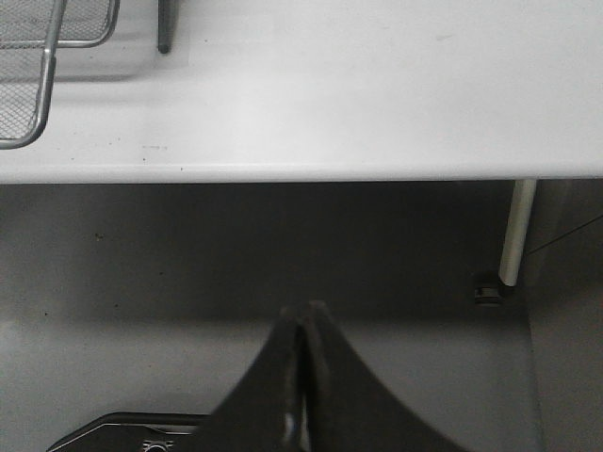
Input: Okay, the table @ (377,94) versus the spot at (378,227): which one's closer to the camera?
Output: Looks like the table @ (377,94).
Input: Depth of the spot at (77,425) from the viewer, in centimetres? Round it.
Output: I'd say 103 cm.
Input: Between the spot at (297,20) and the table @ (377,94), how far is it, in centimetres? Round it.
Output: About 10 cm, straight-line.
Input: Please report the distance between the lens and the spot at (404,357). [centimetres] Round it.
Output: It's roughly 103 cm from the lens.
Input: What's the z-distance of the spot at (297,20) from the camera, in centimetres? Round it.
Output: Depth: 42 cm.
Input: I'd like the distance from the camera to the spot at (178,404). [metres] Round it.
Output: Roughly 1.04 m.
